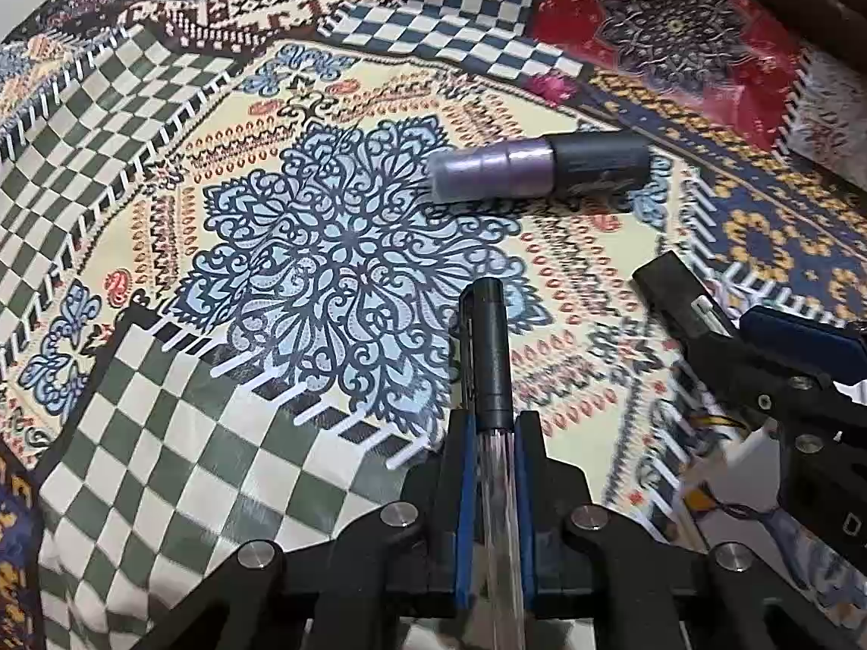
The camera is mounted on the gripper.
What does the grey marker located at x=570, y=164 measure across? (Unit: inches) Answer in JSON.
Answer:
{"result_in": 0.8}
